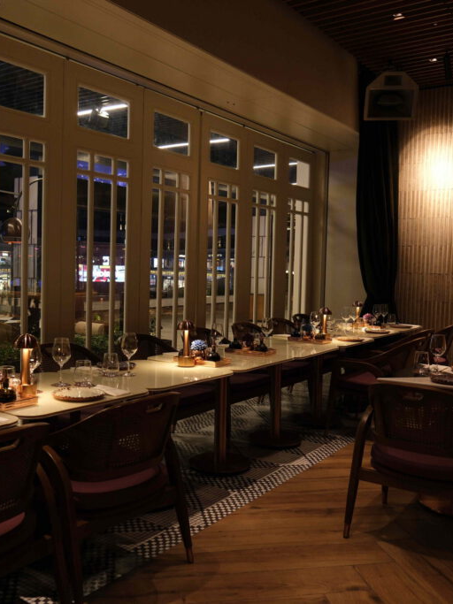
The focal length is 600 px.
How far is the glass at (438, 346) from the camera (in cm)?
385.7
